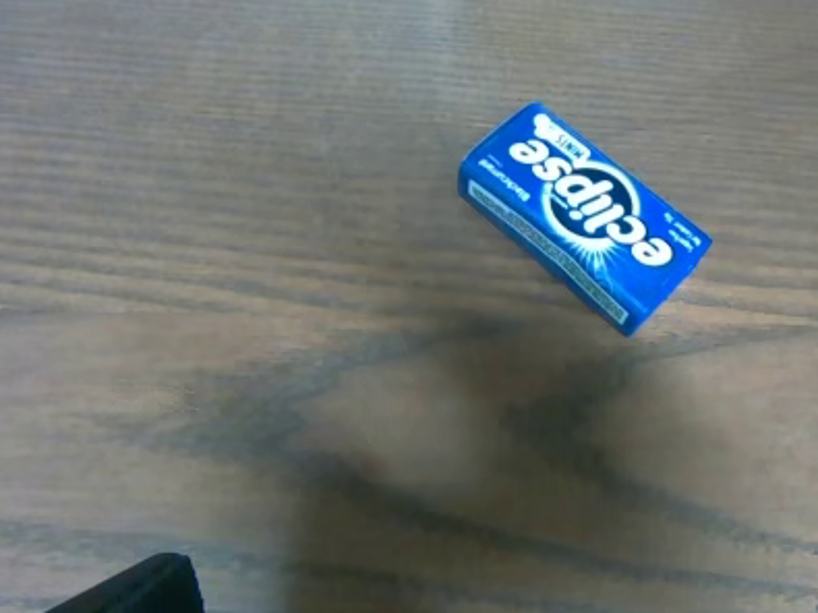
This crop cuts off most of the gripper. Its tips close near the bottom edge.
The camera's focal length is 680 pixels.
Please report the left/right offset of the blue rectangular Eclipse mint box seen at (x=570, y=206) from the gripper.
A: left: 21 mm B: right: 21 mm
B
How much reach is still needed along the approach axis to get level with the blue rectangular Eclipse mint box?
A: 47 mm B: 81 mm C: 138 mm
C
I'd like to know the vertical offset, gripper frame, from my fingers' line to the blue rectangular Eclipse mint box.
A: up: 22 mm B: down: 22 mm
A
